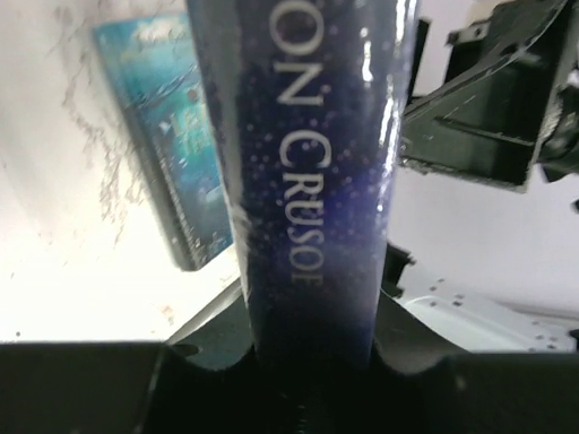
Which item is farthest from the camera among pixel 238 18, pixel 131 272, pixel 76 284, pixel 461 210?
pixel 461 210

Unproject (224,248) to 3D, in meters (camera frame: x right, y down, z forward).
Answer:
(-0.063, 0.030, 0.440)

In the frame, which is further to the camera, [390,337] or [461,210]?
[461,210]

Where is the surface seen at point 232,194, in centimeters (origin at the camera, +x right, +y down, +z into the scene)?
(-0.8, -0.3, 6.2)

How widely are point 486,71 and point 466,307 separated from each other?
0.323 metres

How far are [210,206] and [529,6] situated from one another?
12.01 inches

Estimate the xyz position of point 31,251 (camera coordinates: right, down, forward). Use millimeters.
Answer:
(-179, 24, 319)

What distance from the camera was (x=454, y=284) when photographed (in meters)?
0.485

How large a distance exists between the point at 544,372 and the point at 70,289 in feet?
1.193

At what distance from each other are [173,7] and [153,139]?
0.134 meters

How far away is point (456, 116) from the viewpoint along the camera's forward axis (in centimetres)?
19.9

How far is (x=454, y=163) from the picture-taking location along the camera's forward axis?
0.669ft

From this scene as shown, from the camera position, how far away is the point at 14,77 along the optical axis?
30.3 cm

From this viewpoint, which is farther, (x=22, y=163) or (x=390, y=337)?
(x=22, y=163)

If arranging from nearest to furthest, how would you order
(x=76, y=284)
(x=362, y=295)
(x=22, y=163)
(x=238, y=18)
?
(x=238, y=18), (x=362, y=295), (x=22, y=163), (x=76, y=284)

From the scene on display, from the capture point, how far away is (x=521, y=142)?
200 millimetres

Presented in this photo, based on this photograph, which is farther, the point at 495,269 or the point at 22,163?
the point at 495,269

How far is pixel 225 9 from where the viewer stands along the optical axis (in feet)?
0.150

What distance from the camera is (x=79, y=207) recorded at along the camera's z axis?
1.133 feet

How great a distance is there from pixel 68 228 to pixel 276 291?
0.315m

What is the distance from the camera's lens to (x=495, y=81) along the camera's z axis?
199 millimetres

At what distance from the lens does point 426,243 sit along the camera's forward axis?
81.1 centimetres

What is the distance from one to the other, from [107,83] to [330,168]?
0.353 meters
